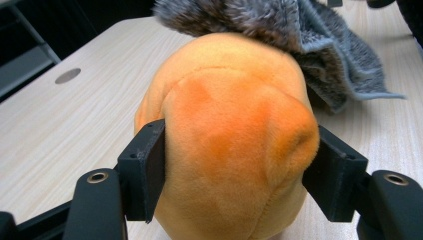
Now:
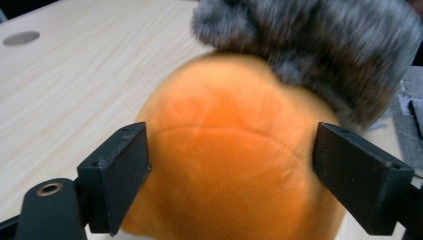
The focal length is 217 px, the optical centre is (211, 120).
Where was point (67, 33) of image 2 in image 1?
[101, 64]
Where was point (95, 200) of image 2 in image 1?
on the gripper
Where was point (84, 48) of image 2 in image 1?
[114, 74]
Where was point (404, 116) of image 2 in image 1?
out of view
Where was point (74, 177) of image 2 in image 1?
hidden
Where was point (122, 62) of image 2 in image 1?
[146, 81]
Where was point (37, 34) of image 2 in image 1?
[79, 70]
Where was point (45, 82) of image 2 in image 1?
[86, 109]
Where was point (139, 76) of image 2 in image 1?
hidden
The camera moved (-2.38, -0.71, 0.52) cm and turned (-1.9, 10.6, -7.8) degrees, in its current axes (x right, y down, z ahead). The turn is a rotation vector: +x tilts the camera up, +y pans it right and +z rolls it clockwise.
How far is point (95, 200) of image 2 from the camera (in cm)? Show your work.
Match in image 1: it moves with the camera, so can't triangulate
Depth by eye ≈ 6.2 cm
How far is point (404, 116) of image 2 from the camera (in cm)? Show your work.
Match in image 1: out of view, so can't triangulate
Depth by eye ≈ 115.2 cm
